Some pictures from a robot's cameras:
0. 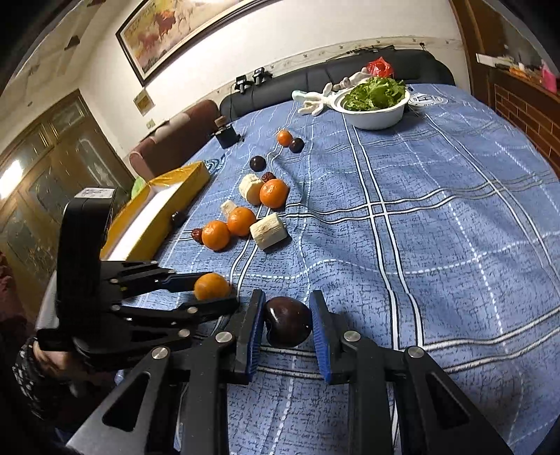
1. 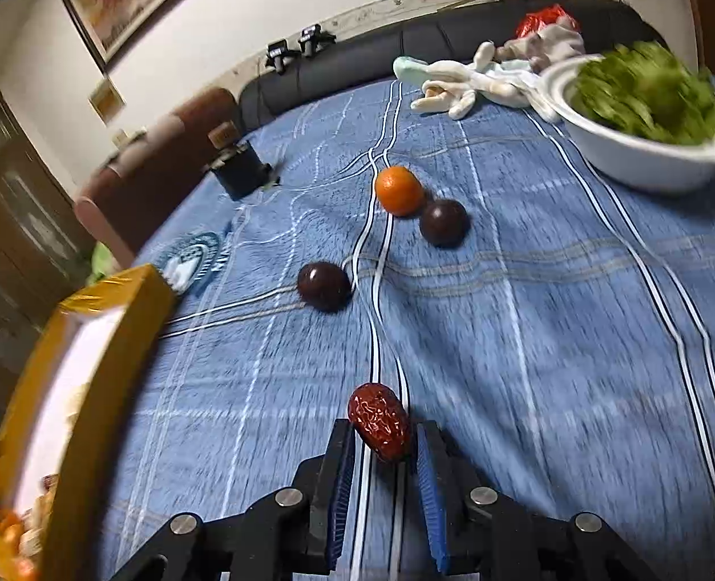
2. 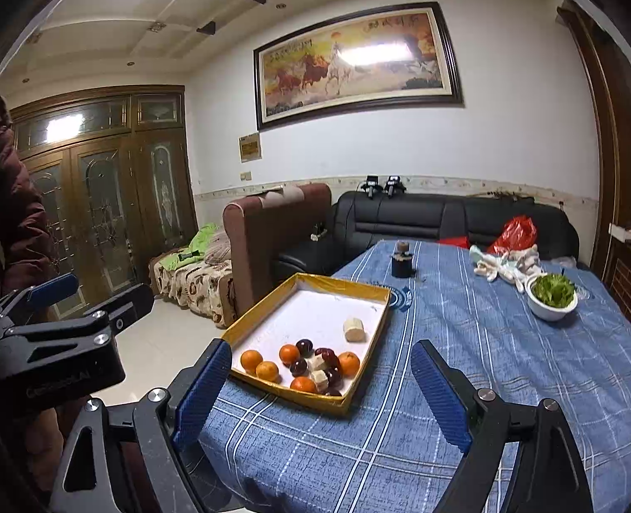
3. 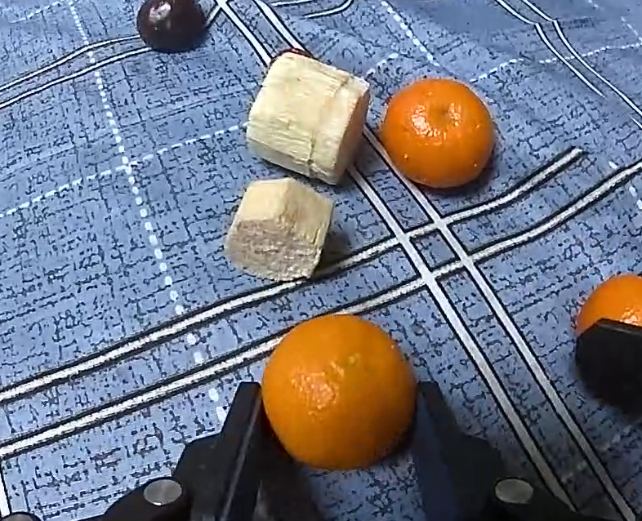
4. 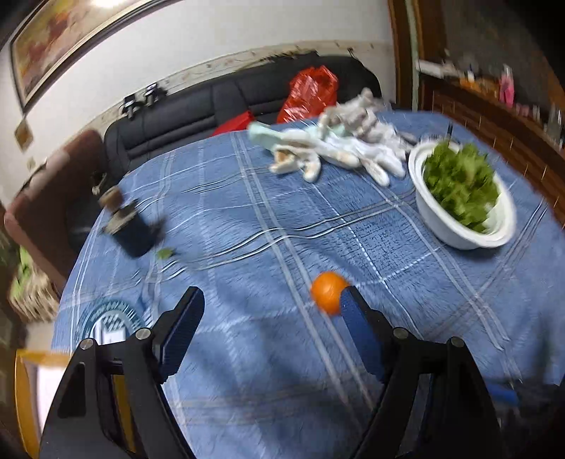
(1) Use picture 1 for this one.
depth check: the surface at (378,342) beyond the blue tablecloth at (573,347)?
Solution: yes
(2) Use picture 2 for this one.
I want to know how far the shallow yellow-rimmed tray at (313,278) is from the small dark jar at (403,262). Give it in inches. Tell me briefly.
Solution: About 9.6 in apart.
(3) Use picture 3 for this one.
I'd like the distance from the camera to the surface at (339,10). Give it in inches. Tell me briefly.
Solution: Depth: 8.6 in.
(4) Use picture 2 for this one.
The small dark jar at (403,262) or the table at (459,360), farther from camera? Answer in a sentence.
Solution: The small dark jar is the farther one.
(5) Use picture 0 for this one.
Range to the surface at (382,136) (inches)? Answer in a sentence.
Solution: The depth is 11.4 in.
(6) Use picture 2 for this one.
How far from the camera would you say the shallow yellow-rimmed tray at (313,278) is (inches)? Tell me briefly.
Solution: About 23.5 in from the camera.
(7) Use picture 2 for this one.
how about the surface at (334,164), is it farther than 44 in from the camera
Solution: yes
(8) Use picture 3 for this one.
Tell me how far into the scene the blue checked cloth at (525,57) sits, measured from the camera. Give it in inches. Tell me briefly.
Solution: Approximately 8.1 in.
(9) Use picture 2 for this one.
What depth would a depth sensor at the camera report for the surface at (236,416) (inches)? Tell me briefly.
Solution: Roughly 10.9 in.
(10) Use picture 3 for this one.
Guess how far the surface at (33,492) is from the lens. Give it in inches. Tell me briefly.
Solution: 4.2 in or so.
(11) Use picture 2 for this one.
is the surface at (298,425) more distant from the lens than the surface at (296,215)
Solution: no
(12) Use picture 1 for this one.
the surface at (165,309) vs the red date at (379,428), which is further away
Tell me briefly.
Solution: Probably the surface at (165,309).
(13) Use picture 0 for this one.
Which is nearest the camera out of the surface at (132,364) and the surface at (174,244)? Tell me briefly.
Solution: Should be the surface at (132,364).
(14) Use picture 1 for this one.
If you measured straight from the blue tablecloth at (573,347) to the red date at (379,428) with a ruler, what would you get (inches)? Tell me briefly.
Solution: Looks like 3.2 in.
